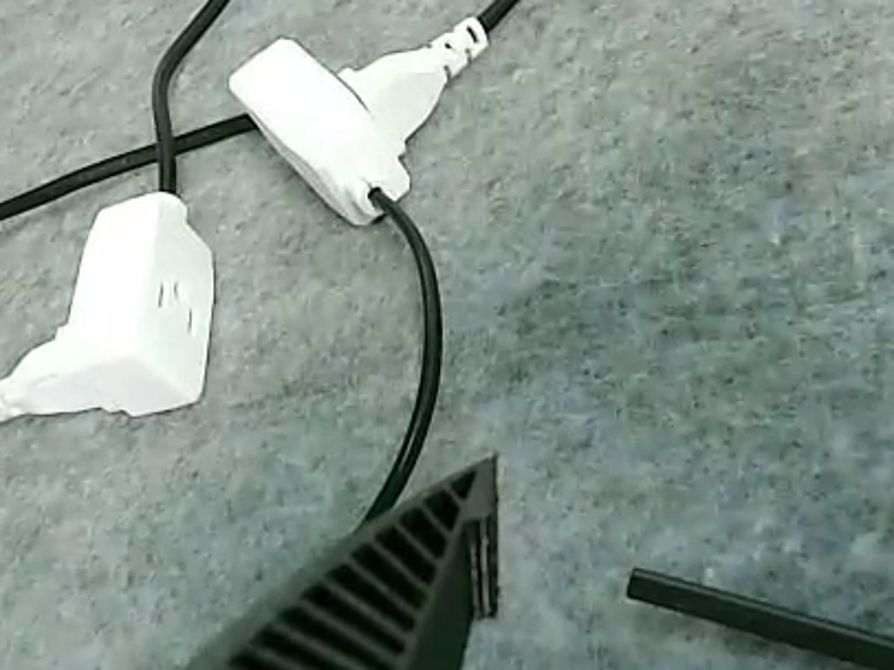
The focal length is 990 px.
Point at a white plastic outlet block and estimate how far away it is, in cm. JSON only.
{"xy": [304, 109], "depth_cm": 23.6}
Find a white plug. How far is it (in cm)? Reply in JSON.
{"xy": [128, 351], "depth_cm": 21.9}
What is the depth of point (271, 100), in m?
0.241
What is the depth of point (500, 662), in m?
0.177
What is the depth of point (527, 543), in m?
0.187
